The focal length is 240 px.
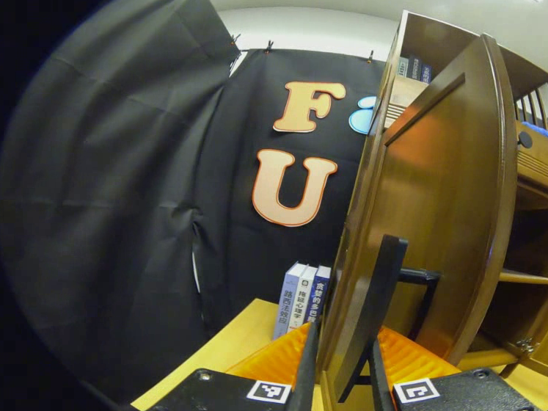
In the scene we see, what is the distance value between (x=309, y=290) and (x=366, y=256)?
263 millimetres

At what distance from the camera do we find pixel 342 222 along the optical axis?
831 mm

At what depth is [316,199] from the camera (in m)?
0.860

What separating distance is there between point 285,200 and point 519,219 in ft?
2.764

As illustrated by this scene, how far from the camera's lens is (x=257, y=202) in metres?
0.931

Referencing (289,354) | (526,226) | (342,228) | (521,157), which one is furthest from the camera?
(342,228)

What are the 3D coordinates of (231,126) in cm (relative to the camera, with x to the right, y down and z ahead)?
(-20.2, -38.0, 96.4)

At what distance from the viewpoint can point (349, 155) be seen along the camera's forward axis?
83.7 centimetres

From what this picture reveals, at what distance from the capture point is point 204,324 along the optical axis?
0.908 metres

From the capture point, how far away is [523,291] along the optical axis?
1.054 ft

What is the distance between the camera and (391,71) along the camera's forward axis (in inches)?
14.22

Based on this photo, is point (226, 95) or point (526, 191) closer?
point (526, 191)

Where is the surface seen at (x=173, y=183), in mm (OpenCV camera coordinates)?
(-376, -88, 812)

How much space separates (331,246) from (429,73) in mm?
769

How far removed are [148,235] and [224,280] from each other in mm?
409

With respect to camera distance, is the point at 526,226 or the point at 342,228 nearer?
the point at 526,226

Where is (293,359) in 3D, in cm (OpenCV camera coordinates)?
(0.3, 8.3, 9.1)

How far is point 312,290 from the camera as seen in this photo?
1.674ft

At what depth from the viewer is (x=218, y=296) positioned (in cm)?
97.7

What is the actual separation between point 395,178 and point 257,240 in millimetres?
728

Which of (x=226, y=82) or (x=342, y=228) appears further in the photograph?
(x=226, y=82)

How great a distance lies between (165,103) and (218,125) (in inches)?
11.76

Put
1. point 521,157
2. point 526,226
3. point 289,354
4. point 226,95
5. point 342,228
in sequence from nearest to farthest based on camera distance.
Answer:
point 289,354 → point 521,157 → point 526,226 → point 342,228 → point 226,95
